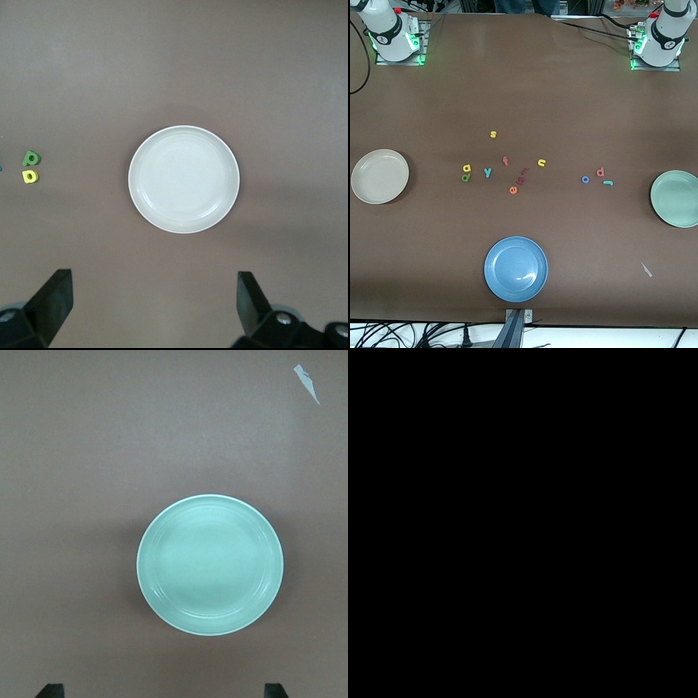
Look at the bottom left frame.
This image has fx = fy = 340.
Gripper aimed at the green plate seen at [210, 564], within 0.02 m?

no

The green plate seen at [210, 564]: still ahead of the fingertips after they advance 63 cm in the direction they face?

no

